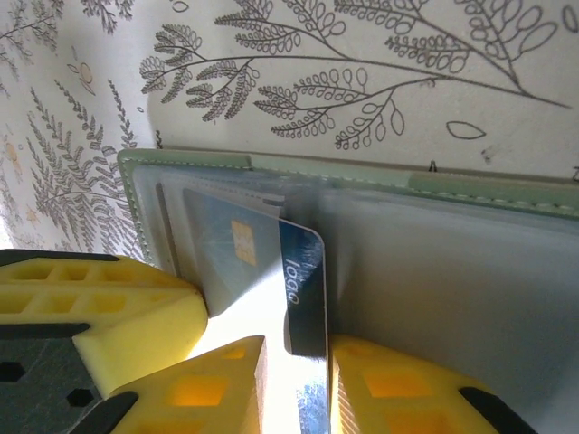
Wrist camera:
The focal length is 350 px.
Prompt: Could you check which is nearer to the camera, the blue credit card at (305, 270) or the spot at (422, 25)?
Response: spot at (422, 25)

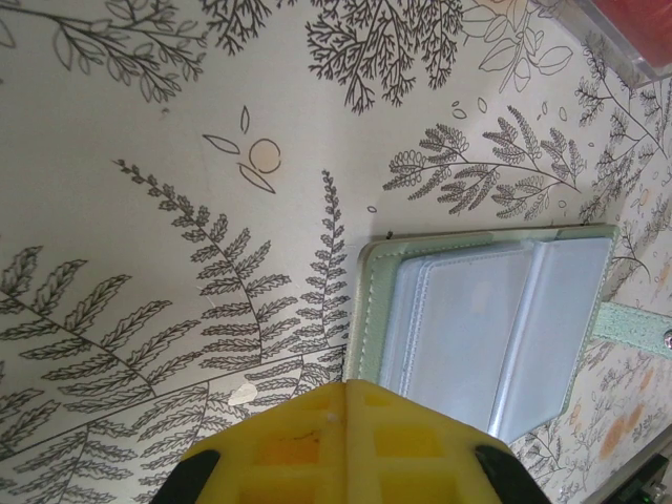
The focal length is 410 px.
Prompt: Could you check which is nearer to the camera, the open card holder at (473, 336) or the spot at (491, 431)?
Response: open card holder at (473, 336)

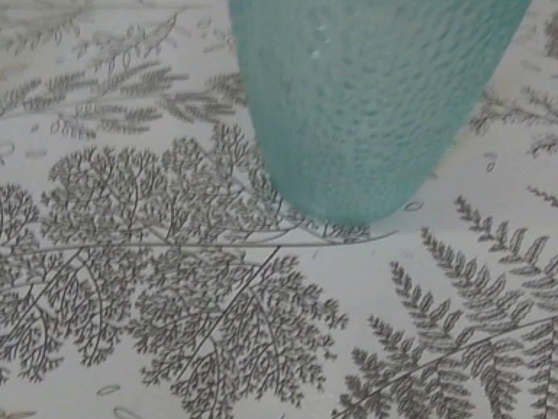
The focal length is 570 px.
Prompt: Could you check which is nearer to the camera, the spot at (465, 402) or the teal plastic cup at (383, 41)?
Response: teal plastic cup at (383, 41)

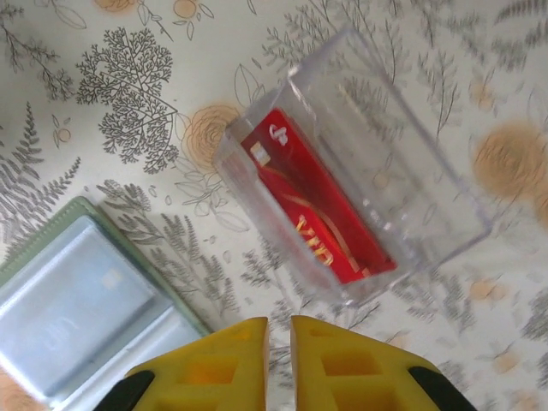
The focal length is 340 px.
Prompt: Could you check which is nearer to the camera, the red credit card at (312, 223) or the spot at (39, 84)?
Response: red credit card at (312, 223)

